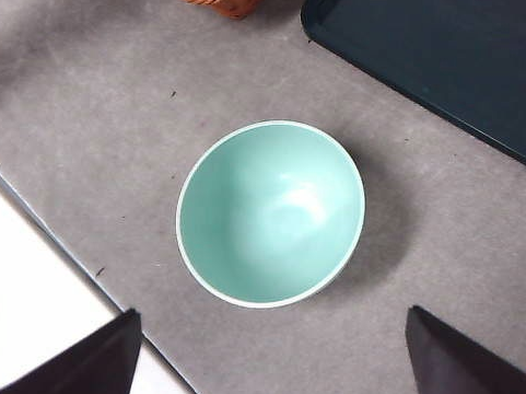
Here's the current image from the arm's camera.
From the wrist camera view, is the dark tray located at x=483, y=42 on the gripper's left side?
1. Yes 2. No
2
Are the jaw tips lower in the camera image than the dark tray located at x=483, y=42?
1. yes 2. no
1
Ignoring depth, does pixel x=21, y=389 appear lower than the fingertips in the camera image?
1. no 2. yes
2
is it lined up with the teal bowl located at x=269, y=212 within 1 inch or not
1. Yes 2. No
2
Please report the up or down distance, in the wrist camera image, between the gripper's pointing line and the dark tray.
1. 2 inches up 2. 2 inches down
1
